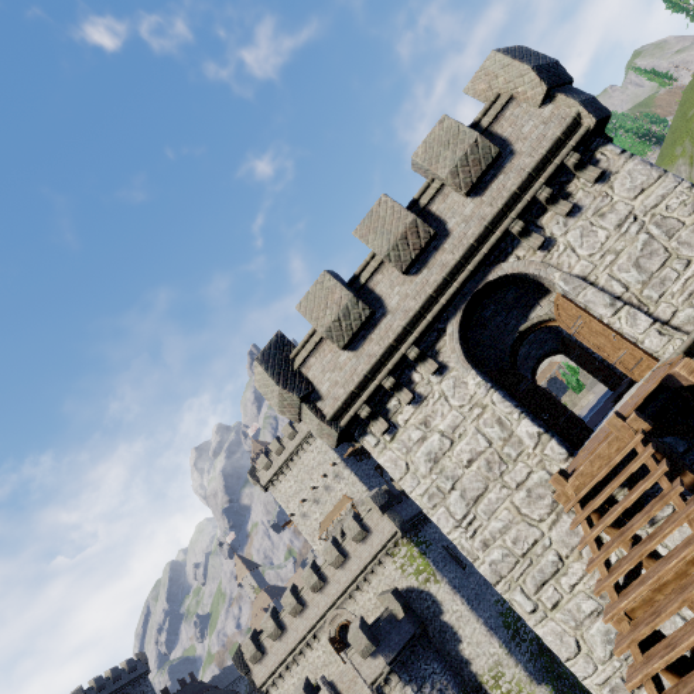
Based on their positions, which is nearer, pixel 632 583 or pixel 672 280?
pixel 632 583

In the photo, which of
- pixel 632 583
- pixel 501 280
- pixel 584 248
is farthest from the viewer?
pixel 501 280

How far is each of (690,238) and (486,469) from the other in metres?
6.80

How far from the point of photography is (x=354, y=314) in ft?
38.6

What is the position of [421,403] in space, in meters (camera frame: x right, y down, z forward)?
(1.96, 1.41, 11.57)

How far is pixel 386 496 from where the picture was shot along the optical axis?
3929 centimetres

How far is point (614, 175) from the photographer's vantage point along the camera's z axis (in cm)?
1008

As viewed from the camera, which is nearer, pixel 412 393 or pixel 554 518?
pixel 554 518

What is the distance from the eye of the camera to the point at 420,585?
3734 cm

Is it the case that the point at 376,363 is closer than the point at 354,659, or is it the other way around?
the point at 376,363

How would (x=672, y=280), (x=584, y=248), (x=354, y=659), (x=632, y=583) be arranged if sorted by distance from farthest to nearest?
(x=354, y=659) → (x=584, y=248) → (x=672, y=280) → (x=632, y=583)

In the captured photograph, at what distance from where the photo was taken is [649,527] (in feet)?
30.0

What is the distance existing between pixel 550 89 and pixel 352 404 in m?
9.21

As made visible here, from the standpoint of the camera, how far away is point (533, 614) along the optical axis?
32.6 ft

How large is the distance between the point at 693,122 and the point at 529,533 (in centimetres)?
6960

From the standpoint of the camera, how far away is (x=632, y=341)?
10027 mm

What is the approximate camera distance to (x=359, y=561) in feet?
130

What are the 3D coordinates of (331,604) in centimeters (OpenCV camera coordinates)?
(-114, 2178, 4018)

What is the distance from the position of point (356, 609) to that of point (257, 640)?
10.5m

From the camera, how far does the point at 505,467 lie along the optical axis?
10.5 metres

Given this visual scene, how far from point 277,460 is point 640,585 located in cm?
5385

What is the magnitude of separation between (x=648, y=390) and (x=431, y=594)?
114 feet

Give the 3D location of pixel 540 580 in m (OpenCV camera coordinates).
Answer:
(4.24, 5.02, 9.94)
